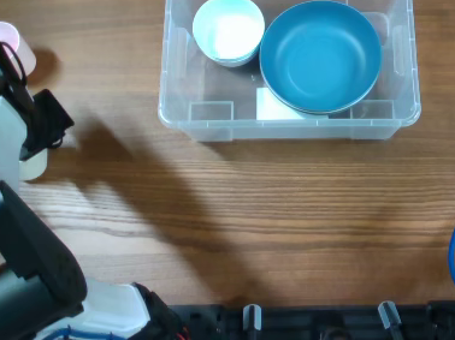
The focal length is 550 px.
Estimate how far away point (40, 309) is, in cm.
45.1
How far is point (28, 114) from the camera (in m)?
0.643
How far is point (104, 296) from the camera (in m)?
0.597
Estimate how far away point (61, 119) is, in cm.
78.8
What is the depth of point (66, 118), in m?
0.790
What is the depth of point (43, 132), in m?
0.753
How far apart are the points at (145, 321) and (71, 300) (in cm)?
22.7
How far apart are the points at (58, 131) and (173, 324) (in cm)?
31.7
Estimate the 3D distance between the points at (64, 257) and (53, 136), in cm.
35.0
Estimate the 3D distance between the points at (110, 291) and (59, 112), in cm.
29.5
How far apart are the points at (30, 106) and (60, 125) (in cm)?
14.3
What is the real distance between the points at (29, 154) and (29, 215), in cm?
36.0
